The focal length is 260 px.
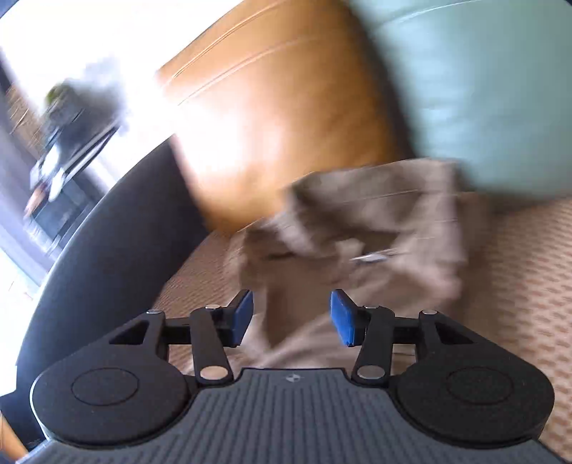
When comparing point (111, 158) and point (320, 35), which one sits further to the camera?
point (111, 158)

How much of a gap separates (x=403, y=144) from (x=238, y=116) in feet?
0.75

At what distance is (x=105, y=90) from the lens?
64.7 centimetres

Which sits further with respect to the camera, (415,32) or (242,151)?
(242,151)

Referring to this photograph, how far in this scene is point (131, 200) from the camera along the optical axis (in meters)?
0.52

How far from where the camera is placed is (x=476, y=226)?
0.729 feet

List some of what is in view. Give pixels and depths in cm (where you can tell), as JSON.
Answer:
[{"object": "green cushion", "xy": [482, 89], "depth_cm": 18.5}, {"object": "trousers", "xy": [357, 221]}]

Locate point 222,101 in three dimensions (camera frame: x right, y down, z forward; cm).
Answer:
(-9.9, -19.6, 34.8)

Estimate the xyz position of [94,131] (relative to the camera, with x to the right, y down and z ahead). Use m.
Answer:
(-0.596, -0.317, 0.609)

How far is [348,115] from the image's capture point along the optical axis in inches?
11.15

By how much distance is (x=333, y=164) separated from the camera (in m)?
0.32

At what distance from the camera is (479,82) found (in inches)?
7.20

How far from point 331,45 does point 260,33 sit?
3.80 inches

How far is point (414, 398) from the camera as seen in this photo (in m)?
0.04

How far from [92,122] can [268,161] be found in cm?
66.5

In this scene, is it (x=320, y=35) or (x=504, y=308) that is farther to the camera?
(x=320, y=35)

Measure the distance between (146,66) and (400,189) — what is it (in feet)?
2.35

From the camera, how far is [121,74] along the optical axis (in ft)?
1.92
